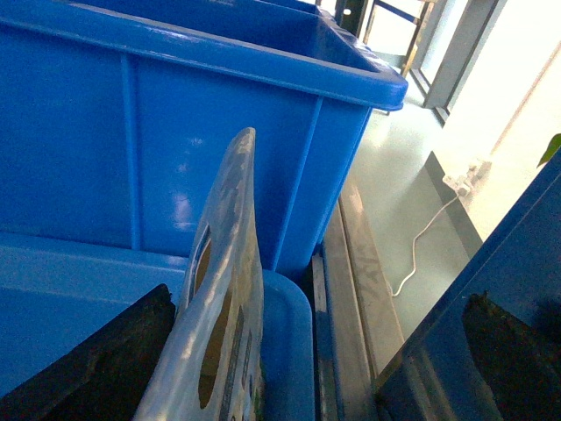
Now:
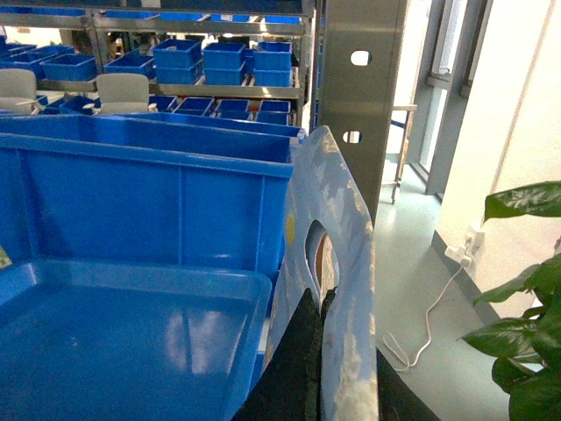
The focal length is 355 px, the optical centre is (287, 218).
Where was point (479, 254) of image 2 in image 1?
[479, 185]
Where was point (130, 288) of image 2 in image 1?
[39, 286]
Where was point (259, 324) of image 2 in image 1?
out of view
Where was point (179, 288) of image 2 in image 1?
[133, 290]
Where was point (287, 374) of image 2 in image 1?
on the gripper
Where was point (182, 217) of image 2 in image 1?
[136, 164]
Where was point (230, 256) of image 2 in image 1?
hidden
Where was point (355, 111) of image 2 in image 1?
out of view
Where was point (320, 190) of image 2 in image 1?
moved
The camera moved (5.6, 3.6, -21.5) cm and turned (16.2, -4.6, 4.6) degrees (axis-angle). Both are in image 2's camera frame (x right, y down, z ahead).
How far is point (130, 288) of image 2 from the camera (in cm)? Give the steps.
Match in image 1: (39, 286)
Lens distortion: small
Without the rotation = (39, 286) rotated by (-16.2, 4.6, -4.6) degrees = (66, 413)
Shift in y = 413 - 288 = 125 px
Pixels from centre = 413 - 218 = 195 px
Depth = (focal length × move down - pixels from centre × move ahead) / shift = (355 × 3.6 - 195 × (-21.5)) / 125 = (1278 - (-4192.5)) / 125 = 5470.5 / 125 = 43.8 cm
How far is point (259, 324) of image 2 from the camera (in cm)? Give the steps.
Match in image 1: out of view, so can't triangulate
Depth ≈ 34.7 cm
